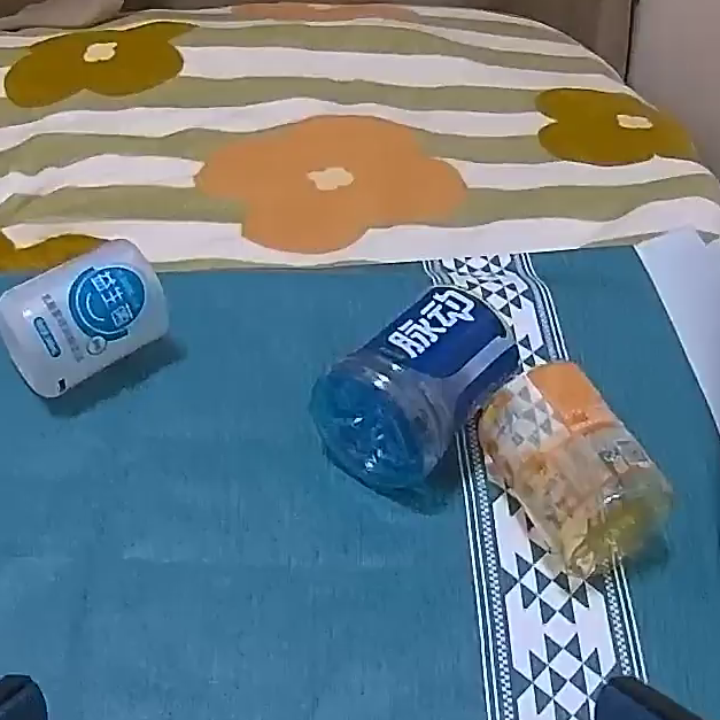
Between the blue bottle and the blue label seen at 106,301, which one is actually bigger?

blue bottle

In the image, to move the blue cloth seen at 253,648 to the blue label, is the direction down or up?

up

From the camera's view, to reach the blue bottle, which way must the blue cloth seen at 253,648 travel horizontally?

right

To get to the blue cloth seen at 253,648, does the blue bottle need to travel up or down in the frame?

down

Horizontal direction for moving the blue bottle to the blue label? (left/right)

left

